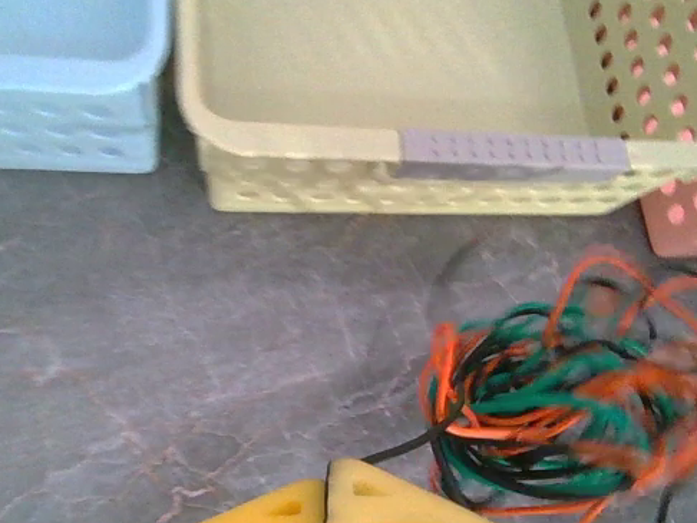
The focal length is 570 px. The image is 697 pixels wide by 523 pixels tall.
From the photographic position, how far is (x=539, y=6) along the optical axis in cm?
31.4

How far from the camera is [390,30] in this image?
0.938ft

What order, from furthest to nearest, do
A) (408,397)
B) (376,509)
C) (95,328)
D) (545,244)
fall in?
1. (545,244)
2. (408,397)
3. (95,328)
4. (376,509)

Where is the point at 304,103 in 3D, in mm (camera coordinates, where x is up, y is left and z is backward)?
(72, 20, -262)

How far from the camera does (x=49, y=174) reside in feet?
0.739

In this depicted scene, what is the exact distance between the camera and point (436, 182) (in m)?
0.216

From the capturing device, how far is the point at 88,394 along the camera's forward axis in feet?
0.671

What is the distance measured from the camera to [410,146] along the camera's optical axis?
0.567 ft

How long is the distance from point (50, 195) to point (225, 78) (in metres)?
0.091

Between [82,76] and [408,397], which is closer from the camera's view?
[82,76]

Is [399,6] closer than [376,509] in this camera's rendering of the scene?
No

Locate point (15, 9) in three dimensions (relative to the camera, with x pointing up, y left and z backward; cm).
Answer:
(10.9, 14.4, -24.0)

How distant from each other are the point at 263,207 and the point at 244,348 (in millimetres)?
59

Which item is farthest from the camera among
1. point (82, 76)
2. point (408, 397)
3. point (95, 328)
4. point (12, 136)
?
point (408, 397)

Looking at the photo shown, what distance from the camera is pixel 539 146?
0.606 ft

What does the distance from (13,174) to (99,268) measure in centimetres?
5.3

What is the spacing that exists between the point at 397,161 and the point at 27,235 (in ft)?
0.489

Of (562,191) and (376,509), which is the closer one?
(376,509)

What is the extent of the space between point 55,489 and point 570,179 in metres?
0.211

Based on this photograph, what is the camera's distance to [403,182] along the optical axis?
213 mm

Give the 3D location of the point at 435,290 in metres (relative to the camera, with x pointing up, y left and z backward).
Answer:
(-0.013, -0.038, -0.253)

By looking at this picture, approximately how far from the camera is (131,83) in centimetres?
15.4
